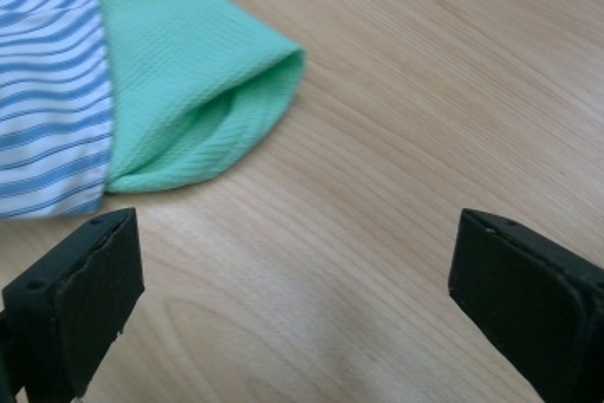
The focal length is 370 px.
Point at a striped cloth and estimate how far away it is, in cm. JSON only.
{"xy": [12, 103], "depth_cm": 13.4}
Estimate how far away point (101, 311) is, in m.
0.072
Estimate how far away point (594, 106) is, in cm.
19.0
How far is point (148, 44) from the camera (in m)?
0.164
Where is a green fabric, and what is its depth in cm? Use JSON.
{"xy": [207, 69], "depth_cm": 15.5}
